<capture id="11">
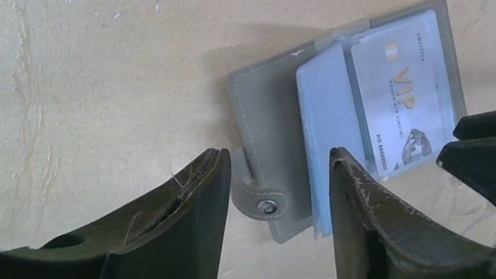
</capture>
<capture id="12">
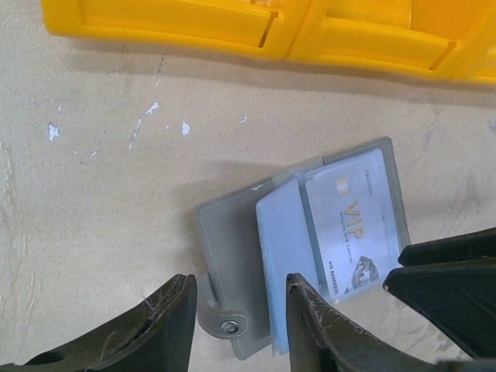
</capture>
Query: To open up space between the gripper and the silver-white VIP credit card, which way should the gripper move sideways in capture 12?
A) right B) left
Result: B
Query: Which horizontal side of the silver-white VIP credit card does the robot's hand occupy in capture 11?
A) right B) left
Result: B
